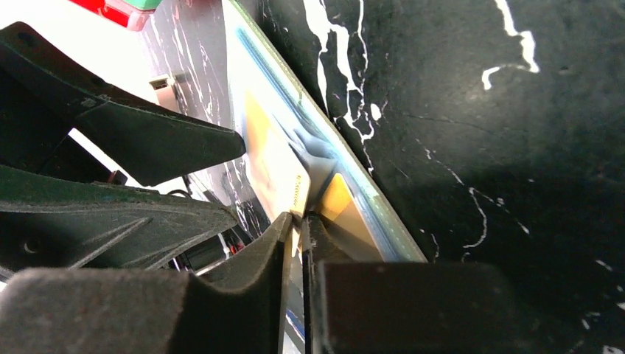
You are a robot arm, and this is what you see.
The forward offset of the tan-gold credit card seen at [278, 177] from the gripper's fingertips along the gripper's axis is 0.015 m.
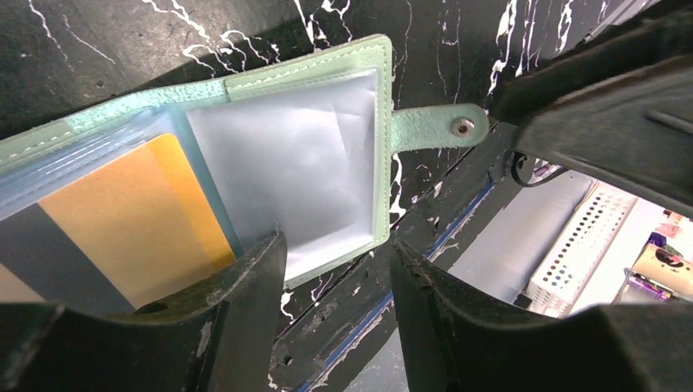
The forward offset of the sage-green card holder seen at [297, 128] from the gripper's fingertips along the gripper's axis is 0.022 m.
